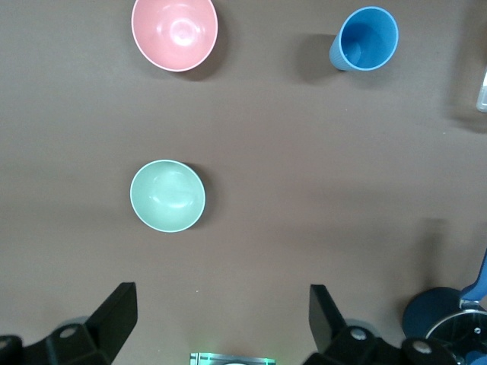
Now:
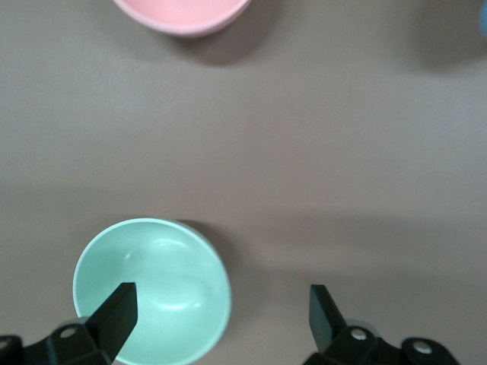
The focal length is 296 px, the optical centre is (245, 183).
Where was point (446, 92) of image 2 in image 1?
[313, 93]
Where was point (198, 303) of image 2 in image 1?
[190, 204]
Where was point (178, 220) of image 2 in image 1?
[178, 162]
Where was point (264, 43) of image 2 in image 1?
[219, 69]
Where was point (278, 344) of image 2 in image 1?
[233, 226]
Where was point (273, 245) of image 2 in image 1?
[228, 174]
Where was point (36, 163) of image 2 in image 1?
[101, 134]
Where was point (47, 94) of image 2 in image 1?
[105, 97]
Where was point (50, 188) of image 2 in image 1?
[109, 147]
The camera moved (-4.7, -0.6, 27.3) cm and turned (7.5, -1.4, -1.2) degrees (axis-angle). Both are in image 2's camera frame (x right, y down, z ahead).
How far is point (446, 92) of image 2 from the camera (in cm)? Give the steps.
In image 1: (313, 93)
Lens distortion: small
With the camera's turn undone = (313, 93) rotated by (-7.5, 1.4, 1.2) degrees = (320, 135)
Shift in x = 320 - 446 = -126 px
Pixels from centre = 320 - 245 = 75 px
Depth = (focal length × move right - pixels from centre × move ahead) / shift = (296 × (-4.7) - 75 × 27.3) / (-126) = (-1391.2 - 2047.5) / (-126) = -3438.7 / (-126) = 27.3 cm
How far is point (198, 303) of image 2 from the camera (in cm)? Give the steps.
In image 1: (190, 204)
Lens distortion: small
With the camera's turn undone = (190, 204) rotated by (-7.5, 1.4, 1.2) degrees = (196, 242)
Shift in y = 242 - 303 = -61 px
Pixels from centre = 242 - 183 = 59 px
Depth = (focal length × move down - pixels from centre × move ahead) / shift = (296 × (-0.6) - 59 × 27.3) / (-61) = (-177.6 - 1610.7) / (-61) = -1788.3 / (-61) = 29.3 cm
